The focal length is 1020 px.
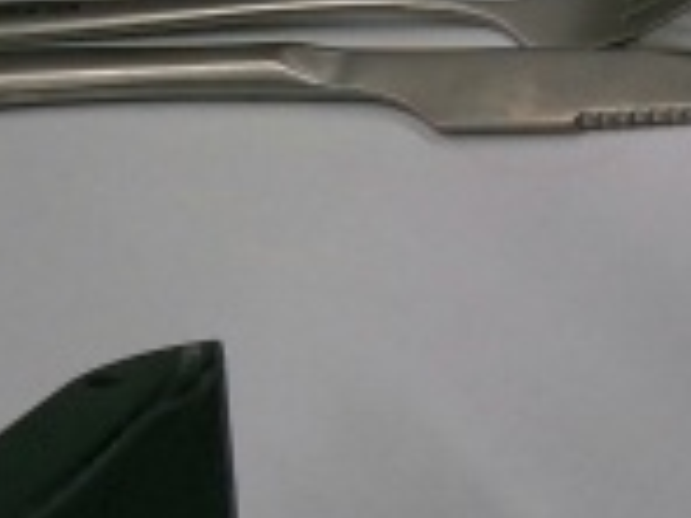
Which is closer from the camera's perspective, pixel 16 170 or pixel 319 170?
pixel 319 170

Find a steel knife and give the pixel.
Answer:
(408, 86)

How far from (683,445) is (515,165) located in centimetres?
6.3

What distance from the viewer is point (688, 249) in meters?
0.152

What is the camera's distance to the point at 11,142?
0.220m

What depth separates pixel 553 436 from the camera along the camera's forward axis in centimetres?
13.7

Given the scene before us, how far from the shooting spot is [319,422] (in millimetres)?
152

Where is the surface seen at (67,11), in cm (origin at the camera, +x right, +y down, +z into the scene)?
(-5.6, -5.2, 23.8)

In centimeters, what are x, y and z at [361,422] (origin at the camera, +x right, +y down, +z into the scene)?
(0.3, 2.4, 14.9)

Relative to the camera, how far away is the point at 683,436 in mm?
131

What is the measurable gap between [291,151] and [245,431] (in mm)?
60

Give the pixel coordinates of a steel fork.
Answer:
[380, 2]

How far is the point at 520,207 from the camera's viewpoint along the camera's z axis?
6.61 inches

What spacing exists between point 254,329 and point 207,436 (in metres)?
0.081

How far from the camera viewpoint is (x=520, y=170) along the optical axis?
0.570 ft

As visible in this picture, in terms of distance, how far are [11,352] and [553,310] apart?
0.089 m

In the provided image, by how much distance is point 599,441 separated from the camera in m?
0.135

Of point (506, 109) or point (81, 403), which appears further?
point (506, 109)

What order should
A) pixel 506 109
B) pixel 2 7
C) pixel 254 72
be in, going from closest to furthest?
pixel 506 109
pixel 254 72
pixel 2 7
